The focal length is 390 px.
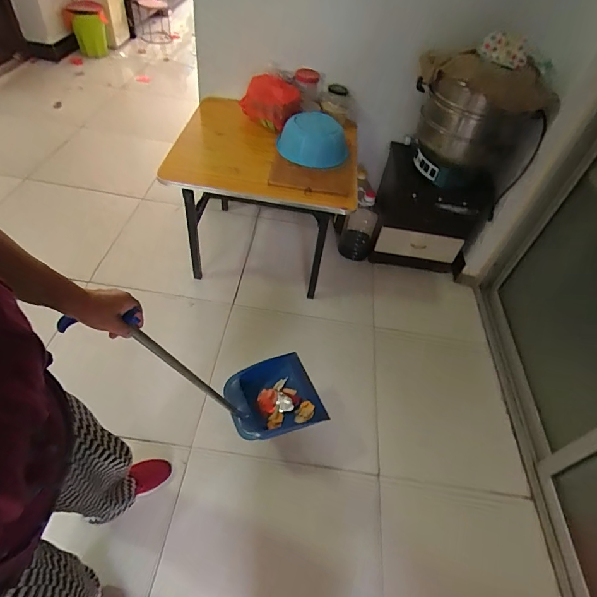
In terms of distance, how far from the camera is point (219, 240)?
1.960 meters

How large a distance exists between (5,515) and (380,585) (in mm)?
1117

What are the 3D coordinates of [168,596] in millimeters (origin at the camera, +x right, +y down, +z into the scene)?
(-338, 778, 1023)

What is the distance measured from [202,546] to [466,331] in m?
1.331

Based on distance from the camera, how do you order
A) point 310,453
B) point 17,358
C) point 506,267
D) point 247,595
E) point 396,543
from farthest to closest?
point 506,267, point 310,453, point 396,543, point 247,595, point 17,358

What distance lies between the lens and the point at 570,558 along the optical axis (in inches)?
46.00

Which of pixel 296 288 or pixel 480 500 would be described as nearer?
pixel 480 500

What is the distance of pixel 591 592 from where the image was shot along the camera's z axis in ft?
3.646

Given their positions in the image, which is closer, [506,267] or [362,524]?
[362,524]

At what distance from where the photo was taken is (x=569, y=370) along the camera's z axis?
195.0cm

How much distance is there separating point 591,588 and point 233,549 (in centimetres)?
101.9

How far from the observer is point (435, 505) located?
123.8cm

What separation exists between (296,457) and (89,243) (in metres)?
1.605

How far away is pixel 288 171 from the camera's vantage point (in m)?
1.434

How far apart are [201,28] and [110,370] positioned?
1.270m

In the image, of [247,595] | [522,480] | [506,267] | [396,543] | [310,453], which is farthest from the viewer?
[506,267]

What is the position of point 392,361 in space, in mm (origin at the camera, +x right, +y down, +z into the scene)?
(396, 264, 1648)

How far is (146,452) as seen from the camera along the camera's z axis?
48.14 inches

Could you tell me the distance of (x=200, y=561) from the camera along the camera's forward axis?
3.534 feet

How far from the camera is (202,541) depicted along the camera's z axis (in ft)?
3.616

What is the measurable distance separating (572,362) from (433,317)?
78.2 centimetres

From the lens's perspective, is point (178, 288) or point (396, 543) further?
point (178, 288)

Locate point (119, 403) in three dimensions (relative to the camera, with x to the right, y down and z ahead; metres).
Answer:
(-0.585, 0.343, 1.282)
